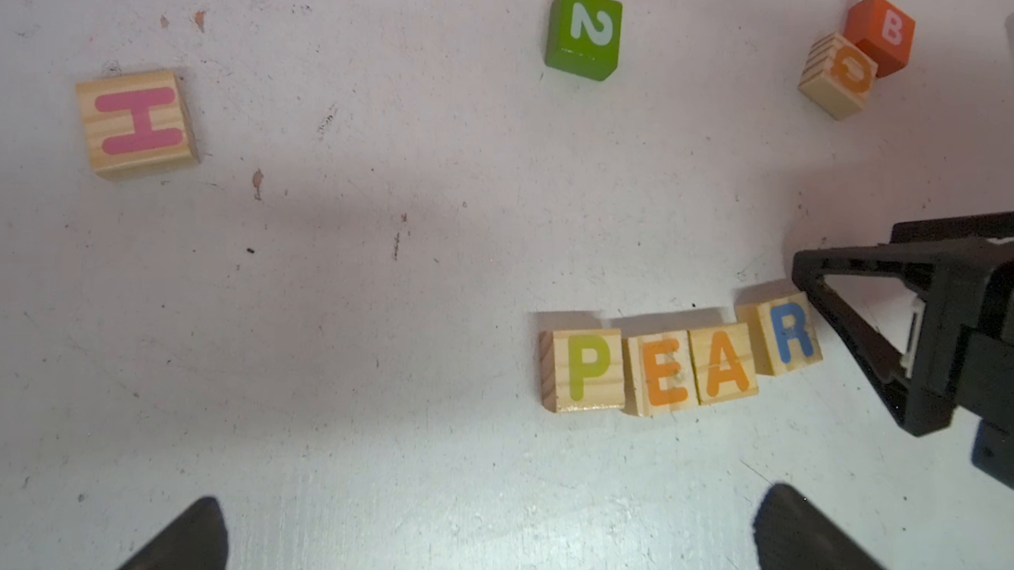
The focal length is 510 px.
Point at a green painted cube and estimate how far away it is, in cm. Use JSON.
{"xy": [582, 50], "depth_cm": 22.0}
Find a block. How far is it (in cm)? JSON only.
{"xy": [132, 110], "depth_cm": 17.1}
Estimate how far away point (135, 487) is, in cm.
16.8
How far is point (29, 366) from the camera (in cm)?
16.5
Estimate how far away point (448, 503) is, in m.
0.192
